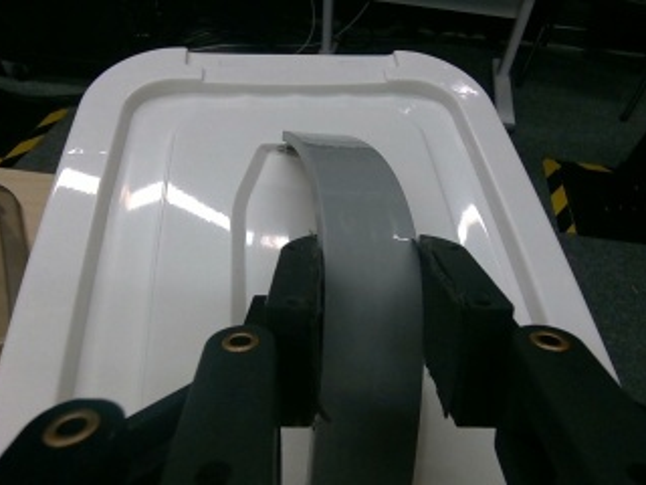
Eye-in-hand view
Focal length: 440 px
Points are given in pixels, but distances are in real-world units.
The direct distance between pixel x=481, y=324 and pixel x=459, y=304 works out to 0.005 meters.
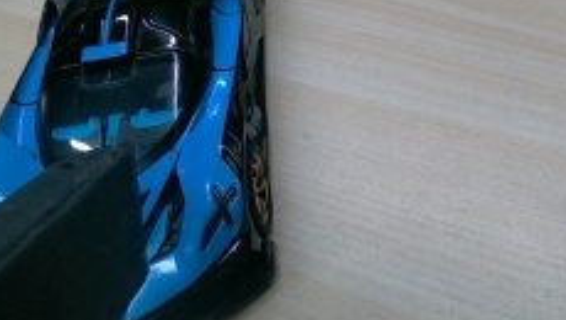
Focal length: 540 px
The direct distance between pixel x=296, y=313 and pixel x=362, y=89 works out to 0.069 meters.
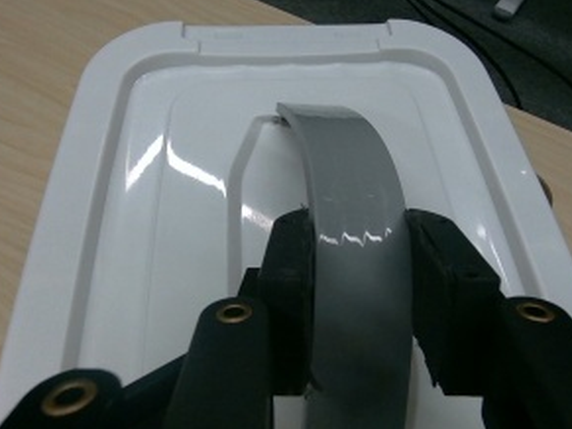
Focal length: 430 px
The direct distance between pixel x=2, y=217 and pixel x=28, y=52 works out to 0.165 meters.
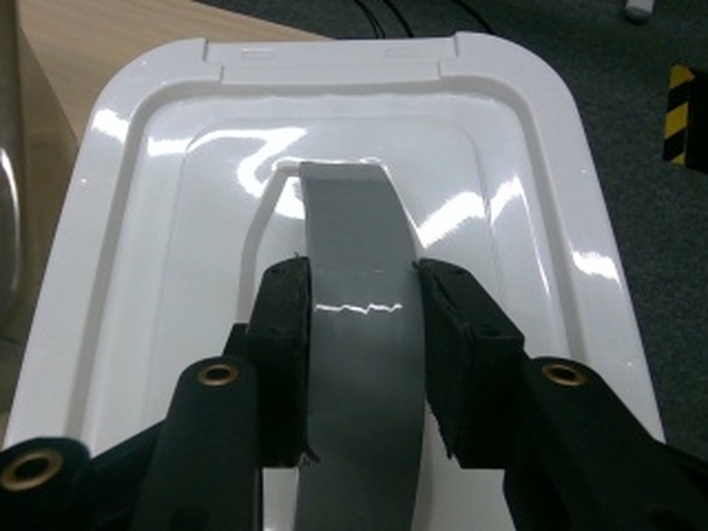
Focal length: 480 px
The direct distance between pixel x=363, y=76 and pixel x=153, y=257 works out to 0.109 meters.
